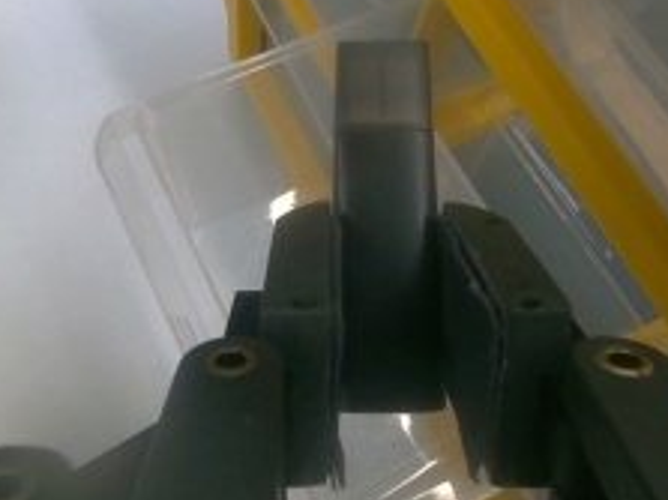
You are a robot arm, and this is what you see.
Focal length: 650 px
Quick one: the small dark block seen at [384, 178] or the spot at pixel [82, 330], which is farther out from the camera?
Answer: The spot at pixel [82, 330]
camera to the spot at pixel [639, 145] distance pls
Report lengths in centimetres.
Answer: Approx. 14.8 centimetres
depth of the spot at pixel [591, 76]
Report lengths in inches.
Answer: Approx. 6.0 inches
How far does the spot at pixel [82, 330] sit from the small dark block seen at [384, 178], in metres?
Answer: Approx. 0.278 metres
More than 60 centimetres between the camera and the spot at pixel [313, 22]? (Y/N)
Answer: N
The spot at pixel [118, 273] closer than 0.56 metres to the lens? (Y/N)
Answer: Y
